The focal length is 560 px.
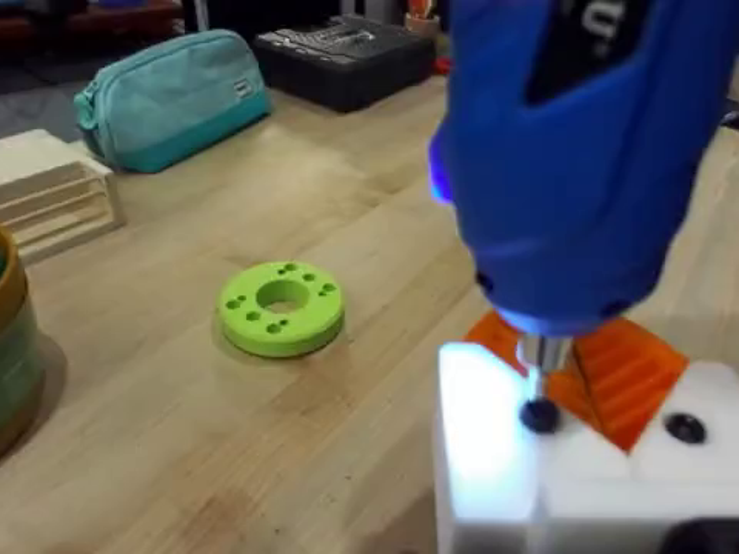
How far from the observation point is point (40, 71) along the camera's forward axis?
4.610 ft

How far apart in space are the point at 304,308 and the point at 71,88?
134.3 centimetres

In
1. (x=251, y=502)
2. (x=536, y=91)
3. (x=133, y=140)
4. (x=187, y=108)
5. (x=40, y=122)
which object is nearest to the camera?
(x=536, y=91)

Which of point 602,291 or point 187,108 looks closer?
point 602,291

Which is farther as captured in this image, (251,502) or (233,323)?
(233,323)

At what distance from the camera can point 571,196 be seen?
10.8 centimetres

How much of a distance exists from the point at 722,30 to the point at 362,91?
2.236ft

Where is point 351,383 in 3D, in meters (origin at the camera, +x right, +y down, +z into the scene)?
(-0.011, 0.071, 0.375)

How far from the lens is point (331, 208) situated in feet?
1.80

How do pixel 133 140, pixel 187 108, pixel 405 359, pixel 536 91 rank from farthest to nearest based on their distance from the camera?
pixel 187 108
pixel 133 140
pixel 405 359
pixel 536 91

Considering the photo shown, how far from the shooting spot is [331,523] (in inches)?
11.72

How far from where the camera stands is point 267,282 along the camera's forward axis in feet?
1.39

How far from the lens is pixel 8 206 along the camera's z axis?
0.45m

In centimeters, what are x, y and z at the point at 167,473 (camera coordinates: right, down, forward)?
(-11.1, 10.8, 31.8)

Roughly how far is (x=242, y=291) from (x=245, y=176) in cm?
21.6

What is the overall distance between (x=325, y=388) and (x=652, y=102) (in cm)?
30.4

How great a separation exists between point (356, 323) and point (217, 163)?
0.28 metres

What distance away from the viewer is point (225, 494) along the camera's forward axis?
0.31 m

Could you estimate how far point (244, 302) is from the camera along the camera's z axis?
403 mm

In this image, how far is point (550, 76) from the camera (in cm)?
10.3

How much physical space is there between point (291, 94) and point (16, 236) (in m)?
0.42

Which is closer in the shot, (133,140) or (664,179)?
(664,179)

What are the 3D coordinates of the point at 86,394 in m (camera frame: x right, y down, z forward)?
(-0.173, 0.072, 0.359)
